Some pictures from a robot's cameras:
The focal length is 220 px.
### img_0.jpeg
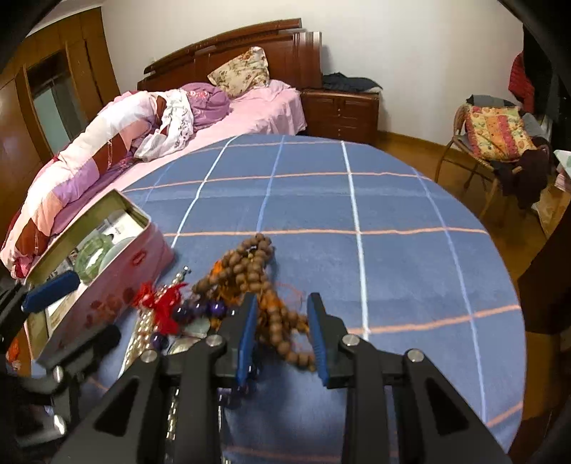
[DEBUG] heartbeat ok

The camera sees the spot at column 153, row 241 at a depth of 17 cm.
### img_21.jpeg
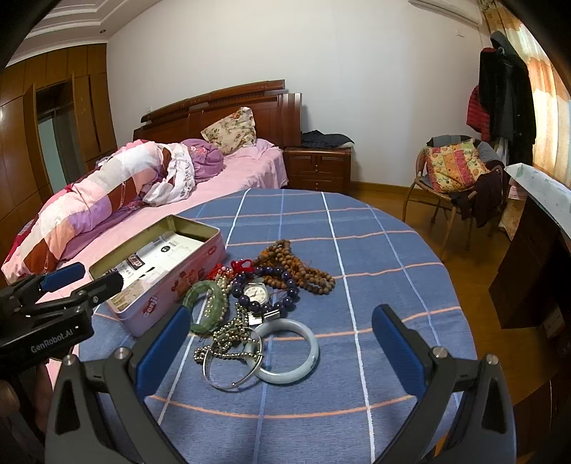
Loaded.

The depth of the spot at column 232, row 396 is 16 cm.
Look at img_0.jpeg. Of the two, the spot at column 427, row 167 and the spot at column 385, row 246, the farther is the spot at column 427, row 167.
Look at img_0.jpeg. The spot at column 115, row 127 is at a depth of 62 cm.
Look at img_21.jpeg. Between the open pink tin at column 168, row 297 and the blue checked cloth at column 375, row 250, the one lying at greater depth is the blue checked cloth.
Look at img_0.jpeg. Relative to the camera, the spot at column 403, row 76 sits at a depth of 111 cm.
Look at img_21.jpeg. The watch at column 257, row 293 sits 26 cm from the camera.
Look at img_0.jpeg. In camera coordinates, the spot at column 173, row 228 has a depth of 23 cm.
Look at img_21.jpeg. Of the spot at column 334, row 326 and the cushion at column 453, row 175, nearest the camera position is the spot at column 334, row 326.
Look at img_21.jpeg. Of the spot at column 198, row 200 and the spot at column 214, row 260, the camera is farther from the spot at column 198, row 200.
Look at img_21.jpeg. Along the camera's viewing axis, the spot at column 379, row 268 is 29 cm out.
